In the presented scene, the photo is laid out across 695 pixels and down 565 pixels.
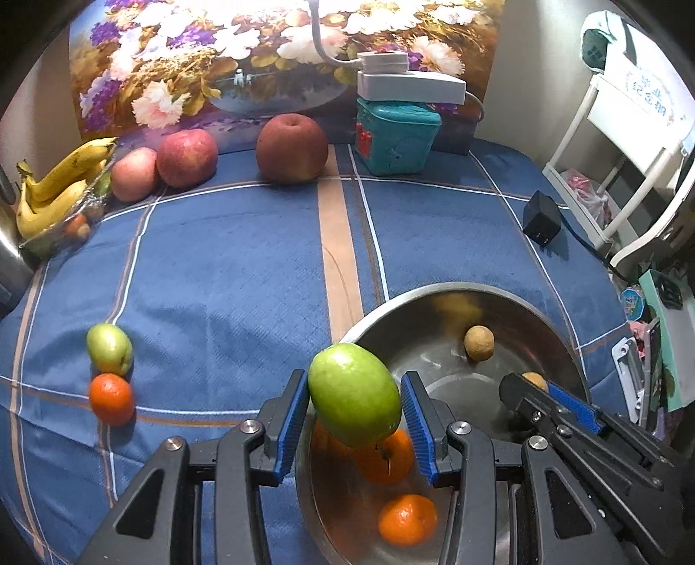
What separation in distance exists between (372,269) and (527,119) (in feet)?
1.58

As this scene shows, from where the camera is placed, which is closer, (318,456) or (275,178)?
(318,456)

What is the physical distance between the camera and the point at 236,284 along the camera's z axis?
192 mm

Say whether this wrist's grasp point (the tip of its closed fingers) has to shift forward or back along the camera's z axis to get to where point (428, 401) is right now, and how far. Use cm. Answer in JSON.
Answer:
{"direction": "back", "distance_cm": 3.7}

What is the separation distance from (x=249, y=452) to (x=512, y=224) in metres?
0.34

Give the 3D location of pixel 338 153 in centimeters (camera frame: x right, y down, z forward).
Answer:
(-1.7, -19.0, 29.4)

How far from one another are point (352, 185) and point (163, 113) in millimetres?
270

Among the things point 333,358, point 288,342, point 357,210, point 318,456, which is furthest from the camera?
point 357,210

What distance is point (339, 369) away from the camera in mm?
103

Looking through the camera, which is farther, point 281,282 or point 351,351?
point 281,282

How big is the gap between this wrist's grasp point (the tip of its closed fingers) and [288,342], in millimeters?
63

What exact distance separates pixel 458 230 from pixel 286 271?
0.565 ft

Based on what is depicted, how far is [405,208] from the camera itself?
0.825ft

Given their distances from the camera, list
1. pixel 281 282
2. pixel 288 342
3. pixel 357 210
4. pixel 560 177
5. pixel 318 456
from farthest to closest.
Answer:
pixel 560 177 > pixel 357 210 > pixel 281 282 > pixel 288 342 > pixel 318 456

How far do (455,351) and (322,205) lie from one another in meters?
0.17

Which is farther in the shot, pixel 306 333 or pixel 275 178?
pixel 275 178

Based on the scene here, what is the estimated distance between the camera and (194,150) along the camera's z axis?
0.695 feet

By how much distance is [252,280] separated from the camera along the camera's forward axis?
19.5 cm

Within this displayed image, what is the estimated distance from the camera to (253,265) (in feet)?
0.66

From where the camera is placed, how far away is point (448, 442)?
7.5 centimetres

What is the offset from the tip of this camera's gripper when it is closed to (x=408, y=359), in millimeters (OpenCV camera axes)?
(40, 3, 52)

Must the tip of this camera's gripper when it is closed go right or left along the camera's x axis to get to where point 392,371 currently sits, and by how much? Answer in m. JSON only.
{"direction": "right", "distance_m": 0.028}

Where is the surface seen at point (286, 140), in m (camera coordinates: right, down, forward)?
(-0.061, -0.153, 0.208)

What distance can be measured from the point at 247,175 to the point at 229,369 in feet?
0.70

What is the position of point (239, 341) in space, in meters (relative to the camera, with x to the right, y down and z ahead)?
(-0.079, 0.025, 0.173)

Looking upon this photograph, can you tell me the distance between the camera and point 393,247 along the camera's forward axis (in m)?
0.22

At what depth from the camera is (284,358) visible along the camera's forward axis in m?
0.17
